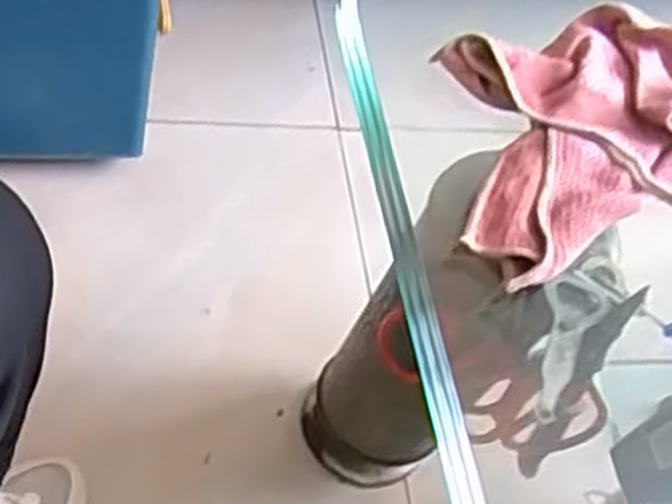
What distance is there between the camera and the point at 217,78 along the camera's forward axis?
1.264m

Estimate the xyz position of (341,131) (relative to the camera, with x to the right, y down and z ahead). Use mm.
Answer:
(-1, -145, 1131)

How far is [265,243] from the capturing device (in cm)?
102.8

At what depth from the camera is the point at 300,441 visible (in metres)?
0.905

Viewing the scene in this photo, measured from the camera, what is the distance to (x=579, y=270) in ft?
1.956

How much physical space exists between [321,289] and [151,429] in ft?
0.855

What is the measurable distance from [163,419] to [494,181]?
480 mm

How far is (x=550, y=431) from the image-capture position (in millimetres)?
713

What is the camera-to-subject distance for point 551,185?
1.675 ft

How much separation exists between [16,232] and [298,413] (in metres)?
0.569

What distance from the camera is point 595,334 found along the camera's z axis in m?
0.587

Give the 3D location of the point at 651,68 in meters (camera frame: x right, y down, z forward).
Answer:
(0.165, -0.101, 0.568)

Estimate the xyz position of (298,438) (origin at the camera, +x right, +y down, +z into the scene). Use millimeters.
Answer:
(-41, 185, 904)

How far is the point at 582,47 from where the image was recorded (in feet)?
1.870

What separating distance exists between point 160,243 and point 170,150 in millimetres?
125

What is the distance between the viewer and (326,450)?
898mm

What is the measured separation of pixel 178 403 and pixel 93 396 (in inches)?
3.35

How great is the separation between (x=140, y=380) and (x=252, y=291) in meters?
0.169
